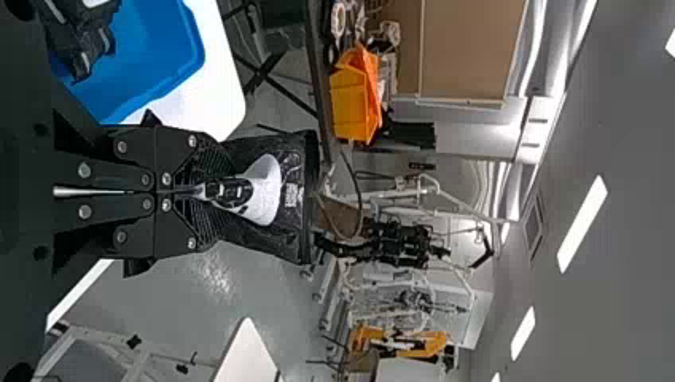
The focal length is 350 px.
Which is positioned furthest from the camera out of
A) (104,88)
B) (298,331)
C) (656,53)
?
(298,331)

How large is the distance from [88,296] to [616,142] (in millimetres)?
3953

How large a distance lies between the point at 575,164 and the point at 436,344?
3820 millimetres

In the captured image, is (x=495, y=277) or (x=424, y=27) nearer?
(x=424, y=27)

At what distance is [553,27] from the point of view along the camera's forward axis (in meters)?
3.893

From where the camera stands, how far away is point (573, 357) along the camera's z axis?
3.466m

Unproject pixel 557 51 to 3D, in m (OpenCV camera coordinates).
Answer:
(2.515, -1.611, 3.993)

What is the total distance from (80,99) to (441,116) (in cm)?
497.5

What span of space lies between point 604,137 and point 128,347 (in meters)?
4.017

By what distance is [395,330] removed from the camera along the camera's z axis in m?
5.000

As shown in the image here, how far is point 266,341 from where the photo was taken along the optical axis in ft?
9.341

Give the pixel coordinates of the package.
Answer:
(295, 199)

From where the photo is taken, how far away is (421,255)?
10.212ft

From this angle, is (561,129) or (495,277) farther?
(495,277)

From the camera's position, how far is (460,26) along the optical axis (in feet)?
10.361

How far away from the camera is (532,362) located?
175.49 inches

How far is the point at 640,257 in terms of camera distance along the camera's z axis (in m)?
2.644

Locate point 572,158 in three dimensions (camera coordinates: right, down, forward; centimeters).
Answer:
(259.5, -35.3, 386.8)
